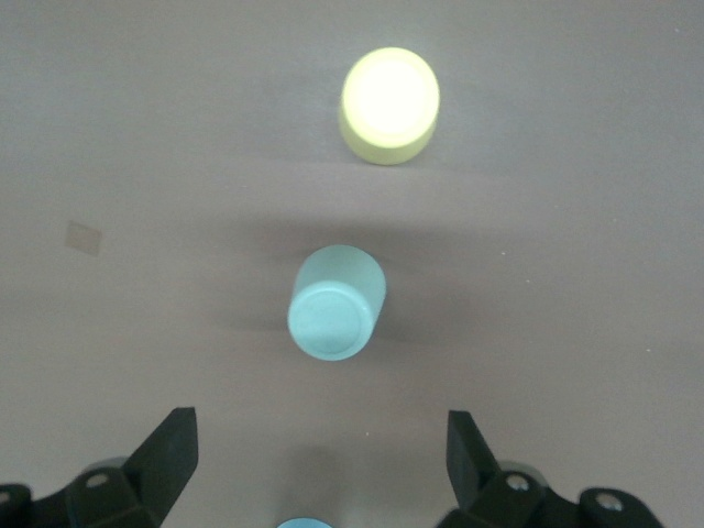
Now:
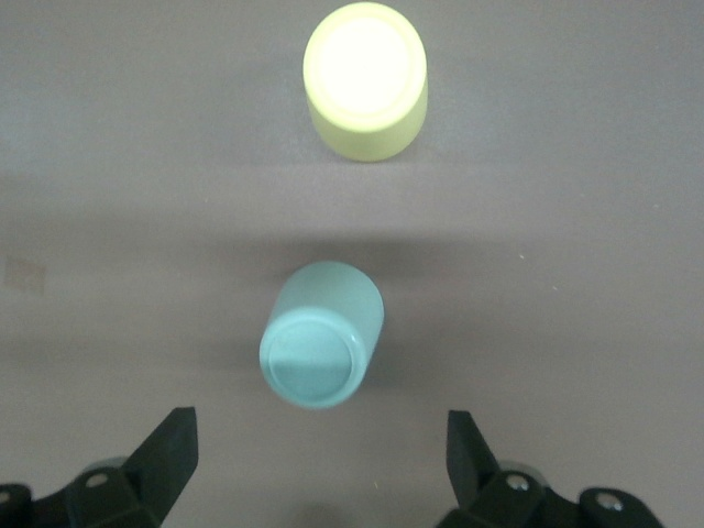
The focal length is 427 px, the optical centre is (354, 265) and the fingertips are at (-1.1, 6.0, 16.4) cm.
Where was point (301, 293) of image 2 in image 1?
[323, 269]
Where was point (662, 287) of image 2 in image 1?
[616, 287]
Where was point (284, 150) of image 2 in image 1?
[314, 149]
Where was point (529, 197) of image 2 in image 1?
[513, 204]
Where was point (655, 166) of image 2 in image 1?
[617, 187]
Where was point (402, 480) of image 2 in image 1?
[390, 431]
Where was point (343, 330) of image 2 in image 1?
[357, 301]
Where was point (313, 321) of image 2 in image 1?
[333, 292]
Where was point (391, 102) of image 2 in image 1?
[409, 127]
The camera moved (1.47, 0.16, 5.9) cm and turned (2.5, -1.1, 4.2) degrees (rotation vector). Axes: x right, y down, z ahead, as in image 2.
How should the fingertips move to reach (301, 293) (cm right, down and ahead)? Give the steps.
Same point in image 1: (323, 269)
Lens distortion: small
Corrected for the turn = (323, 269) rotated by (-2.5, 1.1, -4.2) degrees = (332, 290)
Shift in x = 332 − 301 = 31 px
Pixels from centre = 332 − 354 = -22 px
Depth = (focal length × move right − pixels from centre × move ahead) ÷ shift = (427 × 1.47 − (-22) × 5.9) ÷ 31 = (627.69 − (-129.8)) ÷ 31 = 757.49 ÷ 31 = 24.4 cm
Right of the camera = (x − centre x) × depth ÷ focal length = (301 − 354) × 24.4 ÷ 427 = -3.0 cm
Down from the camera = (y − centre y) × depth ÷ focal length = (293 − 265) × 24.4 ÷ 427 = 1.6 cm
From the fingertips = (right, down, depth) − fingertips = (-3.0, 1.6, 24.4) − (-1.1, 6.0, 16.4) = (-1.9, -4.4, 8.0) cm
Would the fingertips close on that exact spot? no
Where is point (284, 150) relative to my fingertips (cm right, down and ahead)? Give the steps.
Same point in image 1: (314, 149)
Lens distortion: small
Corrected for the turn = (314, 149) rotated by (-2.5, 1.1, -4.2) degrees = (315, 172)
Shift in x = 315 − 284 = 31 px
Pixels from centre = 315 − 354 = -39 px
Depth = (focal length × move right − pixels from centre × move ahead) ÷ shift = (427 × 1.47 − (-39) × 5.9) ÷ 31 = (627.69 − (-230.1)) ÷ 31 = 857.79 ÷ 31 = 27.7 cm
Right of the camera = (x − centre x) × depth ÷ focal length = (284 − 354) × 27.7 ÷ 427 = -4.5 cm
Down from the camera = (y − centre y) × depth ÷ focal length = (150 − 265) × 27.7 ÷ 427 = -7.5 cm
From the fingertips = (right, down, depth) − fingertips = (-4.5, -7.5, 27.7) − (-1.1, 6.0, 16.4) = (-3.4, -13.5, 11.3) cm
Would the fingertips close on that exact spot? no
